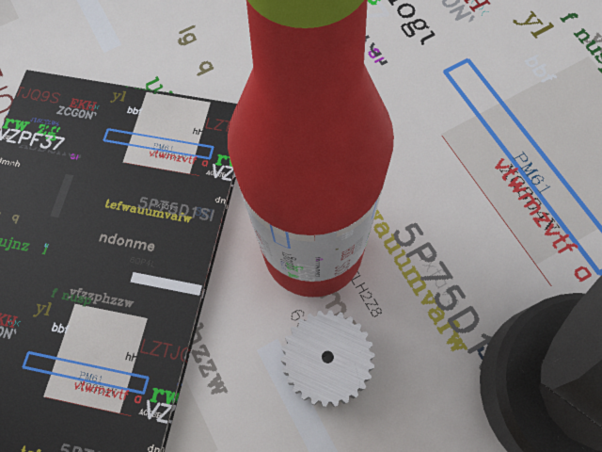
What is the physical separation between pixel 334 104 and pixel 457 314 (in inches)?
7.82

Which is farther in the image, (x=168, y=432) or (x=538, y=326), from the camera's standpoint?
(x=168, y=432)

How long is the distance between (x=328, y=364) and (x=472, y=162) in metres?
0.158

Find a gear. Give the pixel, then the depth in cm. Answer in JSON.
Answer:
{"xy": [328, 343], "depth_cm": 28.3}

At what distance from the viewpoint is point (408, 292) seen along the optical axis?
315 mm

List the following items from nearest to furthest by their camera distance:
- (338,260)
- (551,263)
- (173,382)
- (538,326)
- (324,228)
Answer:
(324,228), (338,260), (538,326), (173,382), (551,263)

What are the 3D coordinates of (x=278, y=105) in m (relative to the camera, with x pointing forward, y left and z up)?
(0.151, 0.006, 0.033)

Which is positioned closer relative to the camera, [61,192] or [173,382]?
[173,382]

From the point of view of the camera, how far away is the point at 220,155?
33.6 cm

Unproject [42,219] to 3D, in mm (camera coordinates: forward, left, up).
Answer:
(325, 155, 4)

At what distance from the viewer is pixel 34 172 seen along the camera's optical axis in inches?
13.22

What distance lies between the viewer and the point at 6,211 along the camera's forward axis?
1.076 feet

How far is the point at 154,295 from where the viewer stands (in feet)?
1.011

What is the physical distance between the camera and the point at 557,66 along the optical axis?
0.362m

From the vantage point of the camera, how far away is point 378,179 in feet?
0.615

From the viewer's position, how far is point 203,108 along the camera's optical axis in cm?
34.8

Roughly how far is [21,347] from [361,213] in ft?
0.707
